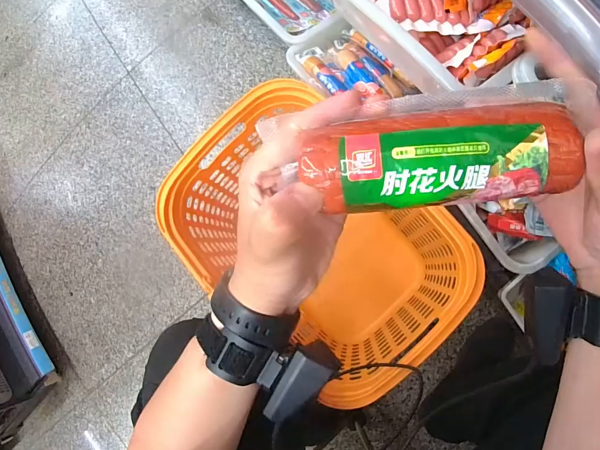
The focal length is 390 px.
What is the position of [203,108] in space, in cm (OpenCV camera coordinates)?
(-22.5, -27.2, 84.6)

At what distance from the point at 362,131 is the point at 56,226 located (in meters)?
0.99

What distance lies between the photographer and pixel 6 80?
999mm

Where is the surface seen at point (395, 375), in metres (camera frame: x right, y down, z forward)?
(0.128, 0.205, 0.482)

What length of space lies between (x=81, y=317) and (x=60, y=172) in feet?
1.30

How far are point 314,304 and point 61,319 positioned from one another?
0.69 meters

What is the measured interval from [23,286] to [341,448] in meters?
0.95

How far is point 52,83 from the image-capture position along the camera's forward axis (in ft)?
3.12

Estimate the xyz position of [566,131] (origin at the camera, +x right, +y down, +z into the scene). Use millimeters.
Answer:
(125, -46, 146)

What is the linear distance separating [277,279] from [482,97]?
0.15m

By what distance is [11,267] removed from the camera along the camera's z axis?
89.0 cm

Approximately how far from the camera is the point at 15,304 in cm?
79.3

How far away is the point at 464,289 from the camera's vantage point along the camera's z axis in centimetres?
48.5

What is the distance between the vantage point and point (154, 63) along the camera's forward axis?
35.08 inches

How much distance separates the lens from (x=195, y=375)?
0.25 m

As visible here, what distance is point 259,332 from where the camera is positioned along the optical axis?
0.25 m

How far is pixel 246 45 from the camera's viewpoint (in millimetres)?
850
